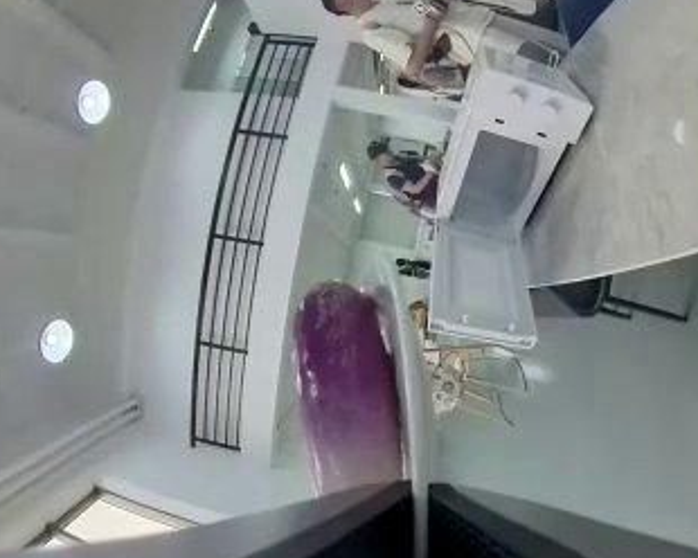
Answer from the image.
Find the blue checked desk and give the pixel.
No blue checked desk visible.
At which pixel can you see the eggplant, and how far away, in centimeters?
(343, 388), 11.7cm
